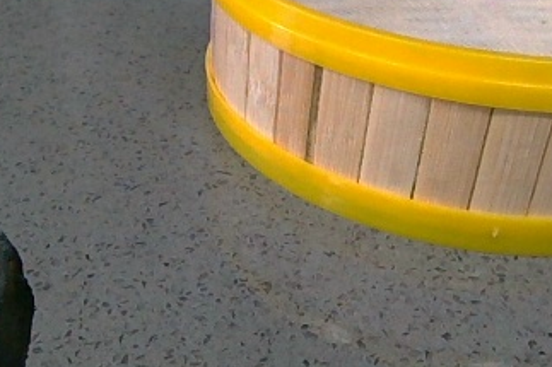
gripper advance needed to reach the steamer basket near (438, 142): 100 mm
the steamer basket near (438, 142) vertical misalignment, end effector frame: Down 31 mm
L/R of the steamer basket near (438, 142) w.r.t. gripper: Right
